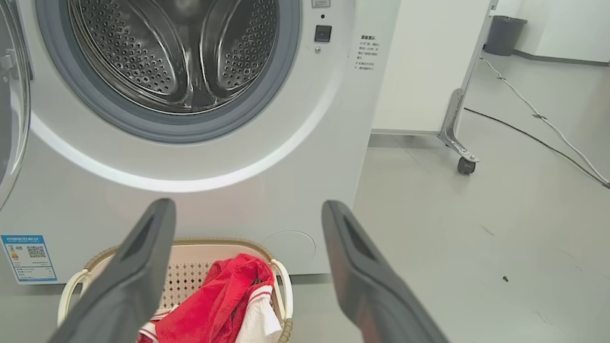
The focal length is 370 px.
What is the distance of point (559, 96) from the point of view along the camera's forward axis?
2095 mm

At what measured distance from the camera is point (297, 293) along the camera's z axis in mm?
682

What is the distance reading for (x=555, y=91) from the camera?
2.168 meters

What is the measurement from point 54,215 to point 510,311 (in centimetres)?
79.9

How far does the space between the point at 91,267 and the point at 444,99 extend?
112.4 cm

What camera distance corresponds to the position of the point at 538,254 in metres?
0.906

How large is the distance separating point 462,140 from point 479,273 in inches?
26.67

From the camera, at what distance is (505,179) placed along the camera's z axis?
46.96 inches

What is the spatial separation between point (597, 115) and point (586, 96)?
1.188 feet

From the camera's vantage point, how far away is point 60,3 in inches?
15.00

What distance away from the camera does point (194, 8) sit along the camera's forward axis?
0.689 metres

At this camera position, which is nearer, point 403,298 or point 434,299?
point 403,298

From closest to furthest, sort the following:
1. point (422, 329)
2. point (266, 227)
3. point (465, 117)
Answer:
point (422, 329) < point (266, 227) < point (465, 117)

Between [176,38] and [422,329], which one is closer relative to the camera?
[422,329]

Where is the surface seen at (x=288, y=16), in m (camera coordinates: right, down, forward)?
(-0.020, -0.189, 0.447)

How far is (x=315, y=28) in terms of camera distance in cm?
46.7

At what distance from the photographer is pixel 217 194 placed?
54.6cm

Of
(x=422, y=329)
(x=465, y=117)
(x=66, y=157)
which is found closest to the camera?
(x=422, y=329)

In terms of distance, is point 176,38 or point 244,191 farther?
point 176,38

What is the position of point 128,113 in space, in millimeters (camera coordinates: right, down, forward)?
(-236, -77, 469)

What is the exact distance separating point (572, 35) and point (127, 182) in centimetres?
342.8

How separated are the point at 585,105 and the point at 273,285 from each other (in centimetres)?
213.8

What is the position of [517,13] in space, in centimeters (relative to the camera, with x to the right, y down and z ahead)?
(161.0, -120.1, 295.1)
